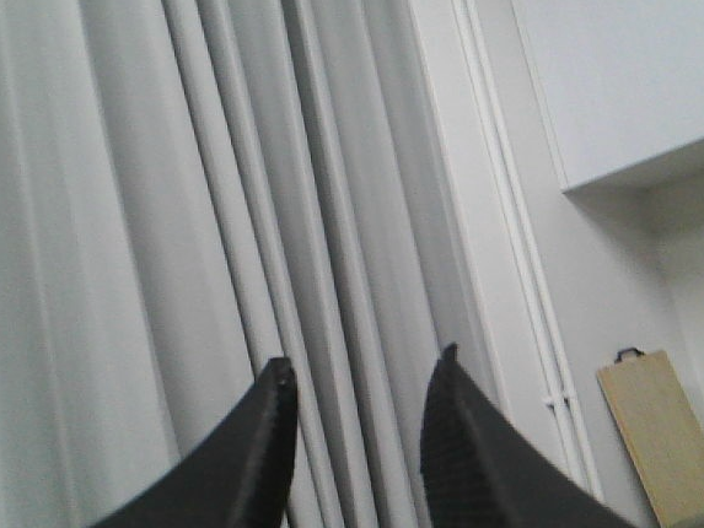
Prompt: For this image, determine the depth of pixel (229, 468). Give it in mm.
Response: Roughly 77 mm.

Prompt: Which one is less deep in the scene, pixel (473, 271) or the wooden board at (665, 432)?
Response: Pixel (473, 271).

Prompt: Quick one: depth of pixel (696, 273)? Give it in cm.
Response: Roughly 134.1 cm.

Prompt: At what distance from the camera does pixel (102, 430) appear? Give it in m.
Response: Roughly 0.641 m.

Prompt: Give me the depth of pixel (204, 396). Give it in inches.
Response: Roughly 27.9 in.

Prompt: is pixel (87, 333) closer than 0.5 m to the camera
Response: No.

